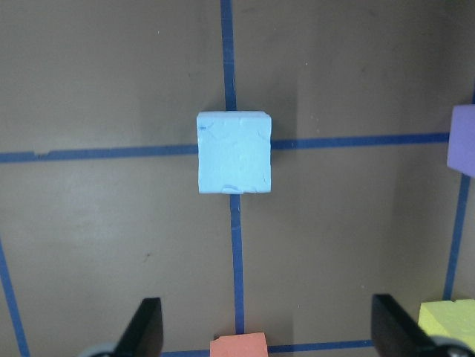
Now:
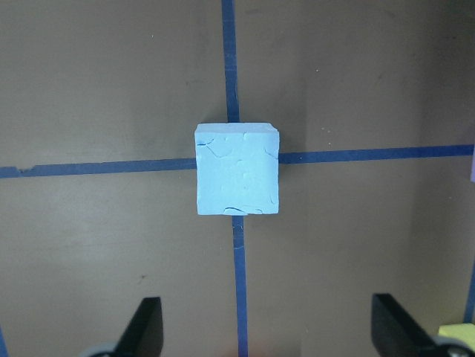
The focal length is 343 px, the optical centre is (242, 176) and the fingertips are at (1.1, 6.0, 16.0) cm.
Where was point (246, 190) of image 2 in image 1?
[242, 170]
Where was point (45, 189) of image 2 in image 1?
[60, 172]
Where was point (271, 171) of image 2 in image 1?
[264, 153]
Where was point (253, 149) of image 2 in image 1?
[248, 132]
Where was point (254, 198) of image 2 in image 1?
[249, 177]
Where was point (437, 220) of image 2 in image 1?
[417, 203]
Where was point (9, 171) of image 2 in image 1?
[27, 156]
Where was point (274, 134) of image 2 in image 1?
[267, 119]
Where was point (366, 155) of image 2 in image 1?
[351, 141]
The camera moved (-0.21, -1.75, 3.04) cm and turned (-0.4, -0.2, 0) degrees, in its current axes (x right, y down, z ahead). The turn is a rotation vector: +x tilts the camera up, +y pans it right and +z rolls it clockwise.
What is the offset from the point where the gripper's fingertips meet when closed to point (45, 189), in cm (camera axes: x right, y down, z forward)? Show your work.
Same point in image 1: (60, 172)
Lens distortion: small
Without the rotation = (60, 172) rotated by (0.4, 0.2, 0) degrees = (62, 170)
Shift in y = 170 - 189 = -19 px
Pixels from centre = 170 - 176 = -6 px
Depth = (focal length · move down - pixels from centre · move ahead) / shift = (343 · (-1.75) - (-6) · 3.04) / (-19) = (-600.25 - (-18.24)) / (-19) = -582.01 / (-19) = 30.6 cm
Right of the camera = (x - centre x) · depth / focal length = (45 - 242) · 30.6 / 343 = -17.6 cm
Down from the camera = (y - centre y) · depth / focal length = (189 - 176) · 30.6 / 343 = 1.2 cm
Offset = (right, down, depth) - fingertips = (-17.6, 1.2, 30.6) - (1.1, 6.0, 16.0) = (-18.7, -4.8, 14.6) cm
Between the fingers? no
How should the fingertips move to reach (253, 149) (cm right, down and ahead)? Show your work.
Same point in image 1: (248, 132)
Lens distortion: small
Without the rotation = (248, 132) rotated by (0.4, 0.2, 0) degrees = (249, 130)
Shift in y = 130 - 149 = -19 px
Pixels from centre = 130 - 176 = -46 px
Depth = (focal length · move down - pixels from centre · move ahead) / shift = (343 · (-1.75) - (-46) · 3.04) / (-19) = (-600.25 - (-139.84)) / (-19) = -460.41 / (-19) = 24.2 cm
Right of the camera = (x - centre x) · depth / focal length = (253 - 242) · 24.2 / 343 = 0.8 cm
Down from the camera = (y - centre y) · depth / focal length = (149 - 176) · 24.2 / 343 = -1.9 cm
Offset = (right, down, depth) - fingertips = (0.8, -1.9, 24.2) - (1.1, 6.0, 16.0) = (-0.3, -7.9, 8.2) cm
Between the fingers? no
